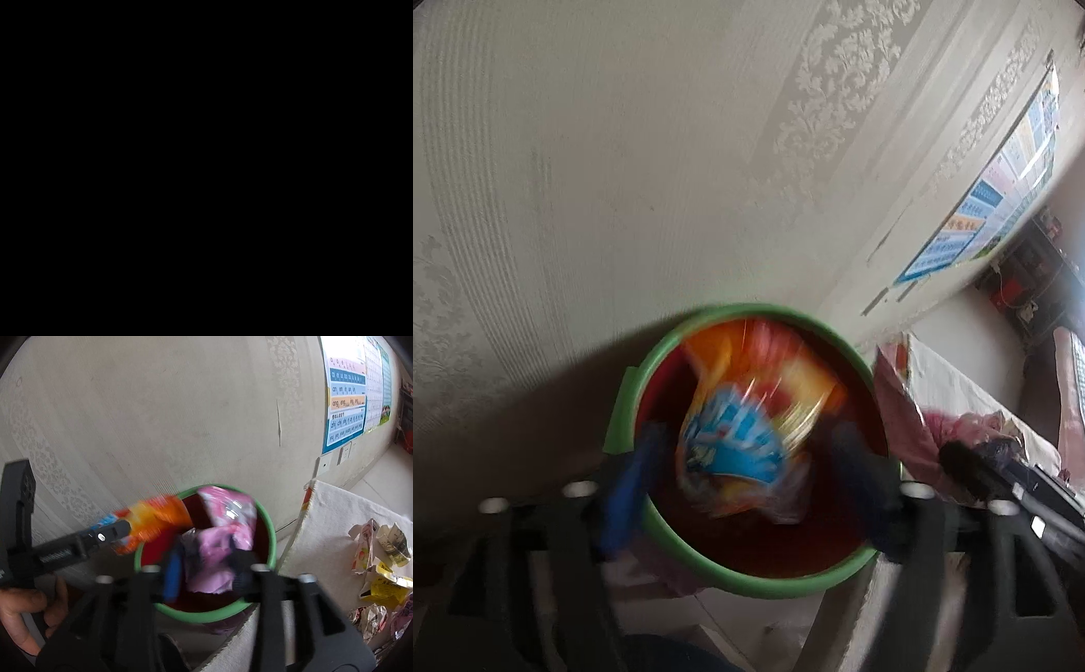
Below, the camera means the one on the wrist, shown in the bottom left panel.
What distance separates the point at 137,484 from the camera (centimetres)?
29.0 cm
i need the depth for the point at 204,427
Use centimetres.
26.0 cm
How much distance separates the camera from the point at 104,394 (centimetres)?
16.6 cm
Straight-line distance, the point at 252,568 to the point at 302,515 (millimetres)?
218 mm
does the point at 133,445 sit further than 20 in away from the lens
No
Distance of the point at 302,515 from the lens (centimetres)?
24.6 cm
